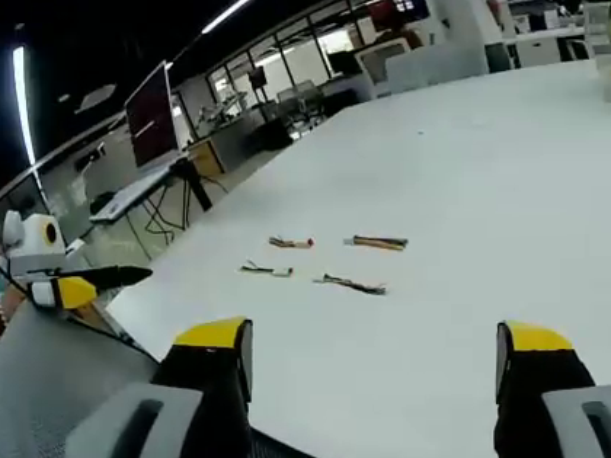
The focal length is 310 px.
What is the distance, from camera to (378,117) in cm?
88.7

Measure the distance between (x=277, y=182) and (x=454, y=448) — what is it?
0.655 m

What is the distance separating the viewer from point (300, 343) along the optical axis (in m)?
0.267

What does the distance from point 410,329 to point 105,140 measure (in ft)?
20.433

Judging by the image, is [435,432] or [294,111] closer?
[435,432]

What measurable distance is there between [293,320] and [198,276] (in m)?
0.238

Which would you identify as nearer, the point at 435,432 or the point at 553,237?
the point at 435,432

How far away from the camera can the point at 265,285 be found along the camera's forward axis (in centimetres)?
37.4

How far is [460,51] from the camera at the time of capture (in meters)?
0.935

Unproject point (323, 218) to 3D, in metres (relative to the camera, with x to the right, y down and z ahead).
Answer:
(0.027, -0.015, 0.457)

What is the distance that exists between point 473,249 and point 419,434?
18.0 centimetres

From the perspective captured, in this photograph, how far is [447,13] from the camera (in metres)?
1.882

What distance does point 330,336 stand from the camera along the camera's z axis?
0.259 m

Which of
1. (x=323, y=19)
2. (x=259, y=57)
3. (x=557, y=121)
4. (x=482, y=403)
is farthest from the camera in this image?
(x=259, y=57)

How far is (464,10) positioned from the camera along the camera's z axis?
5.640 ft

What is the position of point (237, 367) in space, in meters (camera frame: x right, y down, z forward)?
(-0.023, 0.044, 0.091)

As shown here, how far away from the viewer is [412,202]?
38.0 centimetres

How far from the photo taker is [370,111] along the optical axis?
103.1 centimetres

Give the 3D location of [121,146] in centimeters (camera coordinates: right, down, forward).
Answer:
(-353.3, -137.6, 488.3)

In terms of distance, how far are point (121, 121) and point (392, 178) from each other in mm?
6237

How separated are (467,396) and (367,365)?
0.265 ft

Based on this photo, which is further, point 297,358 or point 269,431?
point 297,358

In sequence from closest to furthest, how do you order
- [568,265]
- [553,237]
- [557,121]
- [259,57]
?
[568,265], [553,237], [557,121], [259,57]
